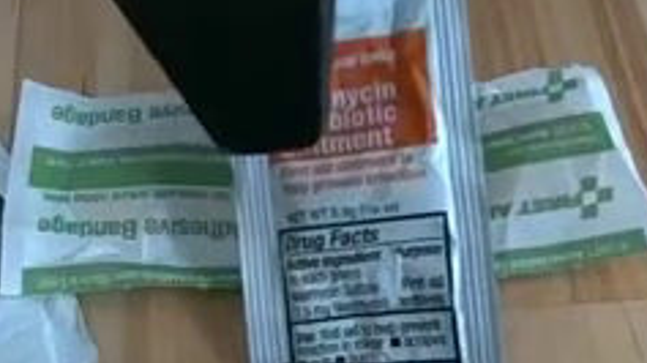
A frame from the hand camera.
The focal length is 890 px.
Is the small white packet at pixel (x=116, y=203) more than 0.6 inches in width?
yes
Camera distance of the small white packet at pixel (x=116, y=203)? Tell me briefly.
Roughly 4.8 inches from the viewpoint.
